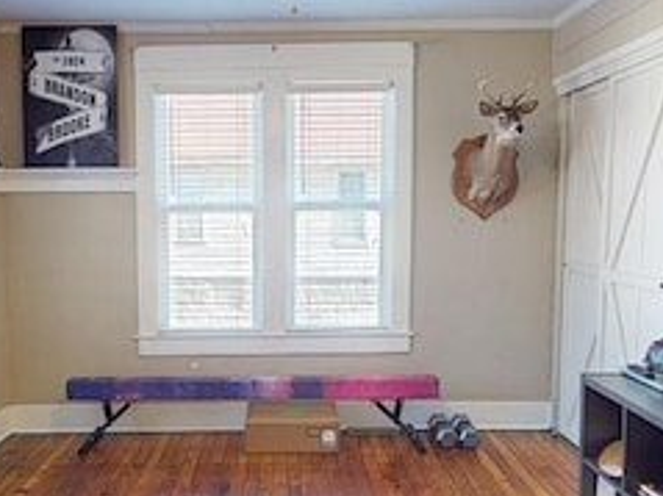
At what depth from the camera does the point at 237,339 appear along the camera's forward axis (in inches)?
180

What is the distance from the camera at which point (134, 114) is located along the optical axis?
4.42m

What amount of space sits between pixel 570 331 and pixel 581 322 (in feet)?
0.56

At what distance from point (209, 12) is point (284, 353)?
2132mm

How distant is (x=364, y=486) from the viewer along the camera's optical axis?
3.71m

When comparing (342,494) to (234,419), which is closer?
(342,494)

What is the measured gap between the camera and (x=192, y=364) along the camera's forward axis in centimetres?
457

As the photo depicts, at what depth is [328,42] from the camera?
14.7 feet

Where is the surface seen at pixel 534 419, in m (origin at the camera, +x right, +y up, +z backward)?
(1.26, -1.10, -4.74)

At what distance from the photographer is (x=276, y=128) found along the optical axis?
14.8ft

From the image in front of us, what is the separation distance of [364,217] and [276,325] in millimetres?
892

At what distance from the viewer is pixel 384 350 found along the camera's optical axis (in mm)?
4670

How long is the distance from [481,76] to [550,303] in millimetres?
1497

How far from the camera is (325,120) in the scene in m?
4.56

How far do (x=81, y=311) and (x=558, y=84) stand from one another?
328 centimetres

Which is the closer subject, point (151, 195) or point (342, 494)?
point (342, 494)

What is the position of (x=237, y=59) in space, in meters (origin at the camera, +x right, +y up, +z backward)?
(-0.60, 1.16, -4.44)

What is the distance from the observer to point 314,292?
4657 mm

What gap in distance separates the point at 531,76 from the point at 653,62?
3.83 feet

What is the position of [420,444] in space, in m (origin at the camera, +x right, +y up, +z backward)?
(0.50, -1.16, -4.30)
